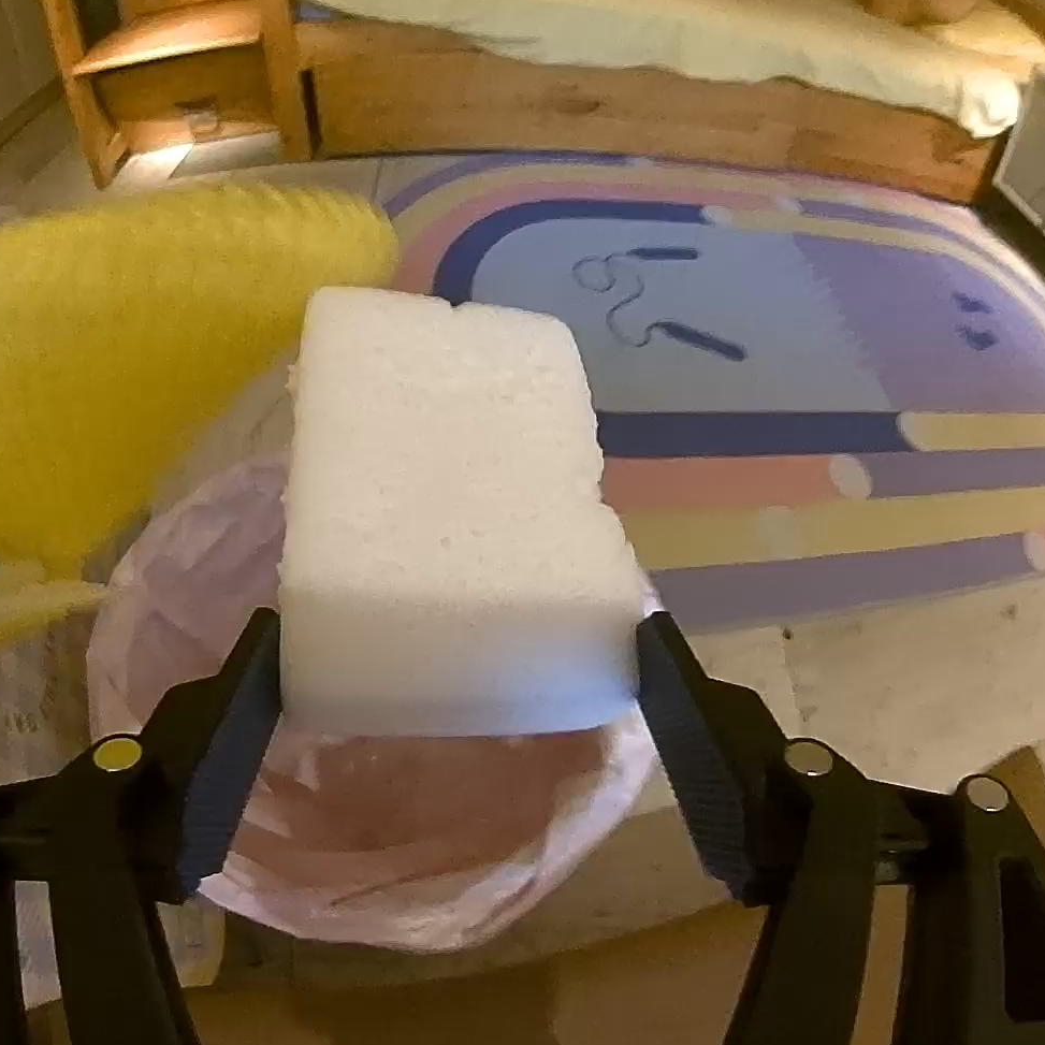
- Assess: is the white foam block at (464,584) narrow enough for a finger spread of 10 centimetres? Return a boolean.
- true
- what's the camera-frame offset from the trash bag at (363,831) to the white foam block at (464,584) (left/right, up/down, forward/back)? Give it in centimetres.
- 5.4 centimetres right, 18.5 centimetres up, 20.9 centimetres back
